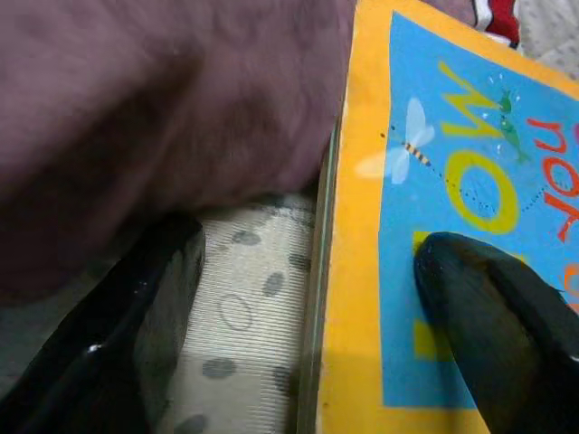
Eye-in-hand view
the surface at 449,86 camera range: 0.14 meters
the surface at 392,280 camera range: 0.10 meters
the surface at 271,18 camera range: 0.07 meters
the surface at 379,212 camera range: 0.11 meters
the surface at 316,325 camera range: 0.09 meters
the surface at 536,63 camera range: 0.17 meters
